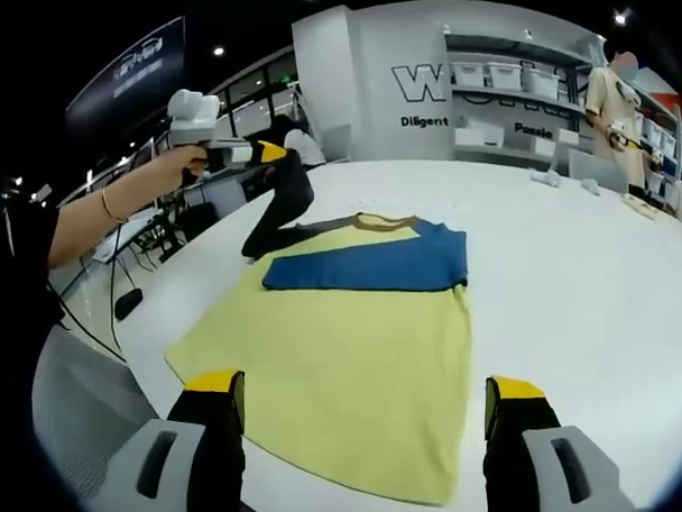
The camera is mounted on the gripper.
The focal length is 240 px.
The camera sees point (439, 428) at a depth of 14 cm.
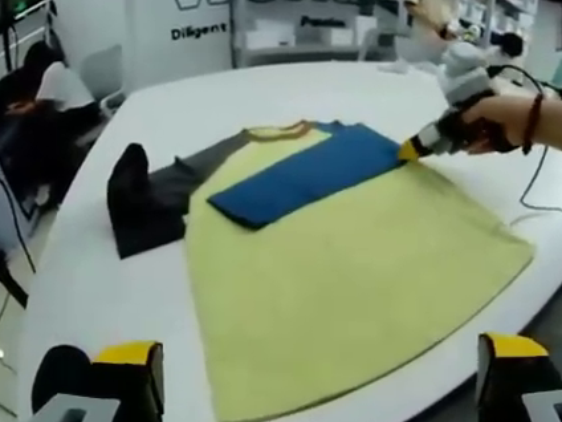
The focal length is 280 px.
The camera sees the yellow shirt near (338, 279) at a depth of 24 cm.
